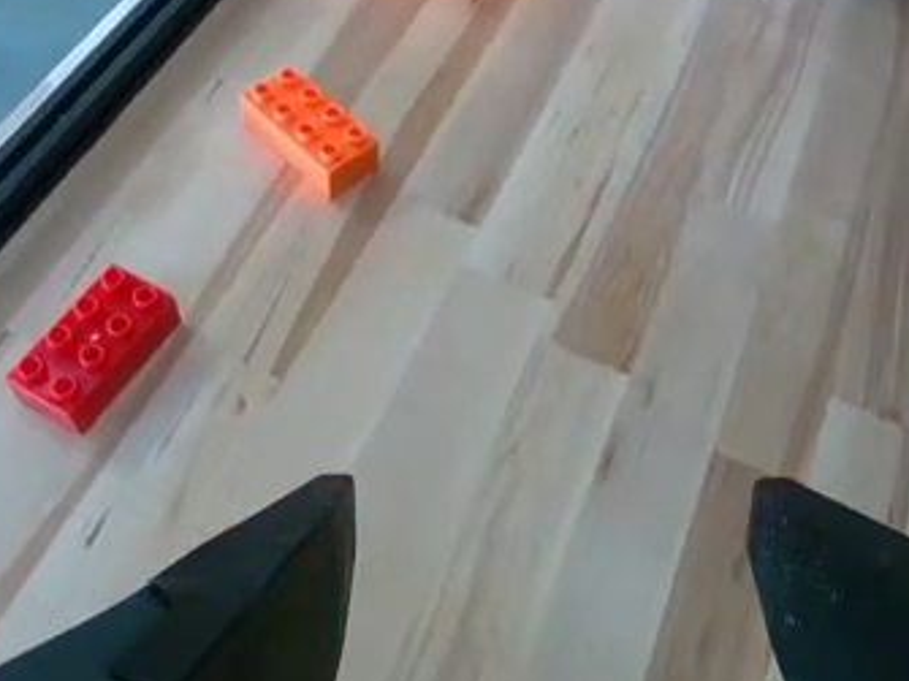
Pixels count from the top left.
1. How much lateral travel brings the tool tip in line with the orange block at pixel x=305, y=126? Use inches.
3.8 inches to the left.
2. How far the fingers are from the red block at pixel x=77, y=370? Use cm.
28.4 centimeters.
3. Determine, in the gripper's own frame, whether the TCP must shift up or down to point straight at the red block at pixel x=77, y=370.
Down.
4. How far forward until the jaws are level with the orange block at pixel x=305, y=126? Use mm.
321 millimeters.
